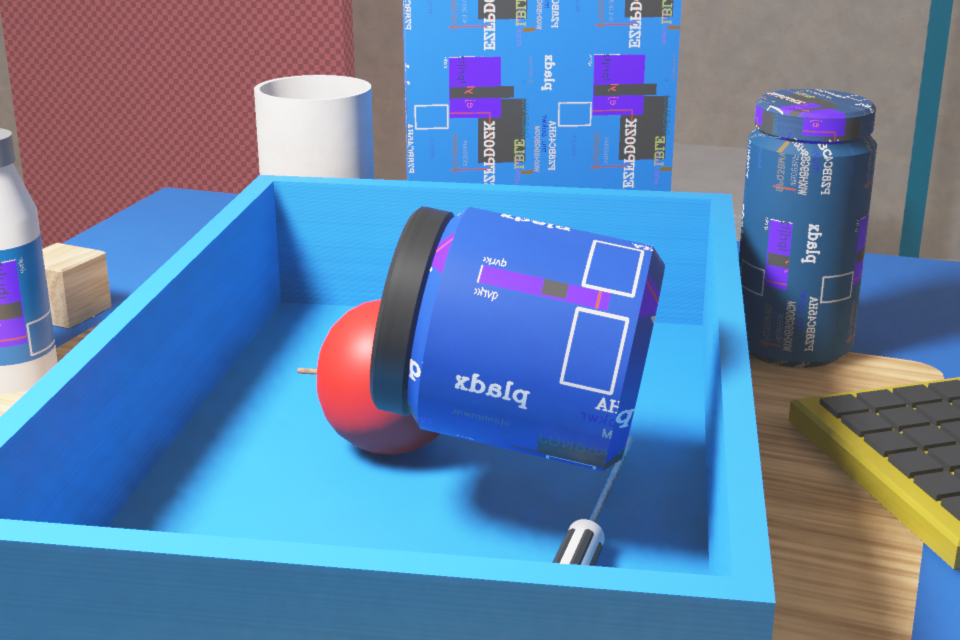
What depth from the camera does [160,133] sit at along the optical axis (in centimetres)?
269.0

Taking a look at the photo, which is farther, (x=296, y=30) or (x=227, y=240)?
(x=296, y=30)

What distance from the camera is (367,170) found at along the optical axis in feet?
2.618

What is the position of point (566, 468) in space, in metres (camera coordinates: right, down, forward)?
(0.038, 0.065, 0.571)

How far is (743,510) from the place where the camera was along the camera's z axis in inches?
15.69

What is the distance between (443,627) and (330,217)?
39.0cm

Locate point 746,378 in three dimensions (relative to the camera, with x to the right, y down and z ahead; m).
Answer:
(0.099, 0.022, 0.486)

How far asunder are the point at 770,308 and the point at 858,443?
0.113m

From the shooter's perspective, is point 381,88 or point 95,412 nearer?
point 95,412

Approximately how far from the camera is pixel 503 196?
70.9 cm

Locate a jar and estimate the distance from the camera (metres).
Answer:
[805,224], 0.640 metres

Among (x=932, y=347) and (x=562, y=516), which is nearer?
(x=562, y=516)

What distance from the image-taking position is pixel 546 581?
36.3 centimetres

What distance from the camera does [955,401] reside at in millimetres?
600

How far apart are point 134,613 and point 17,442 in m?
0.094

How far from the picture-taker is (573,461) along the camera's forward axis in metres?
0.489

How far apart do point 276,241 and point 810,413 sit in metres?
0.311

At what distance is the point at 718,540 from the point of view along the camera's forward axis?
44.6 cm
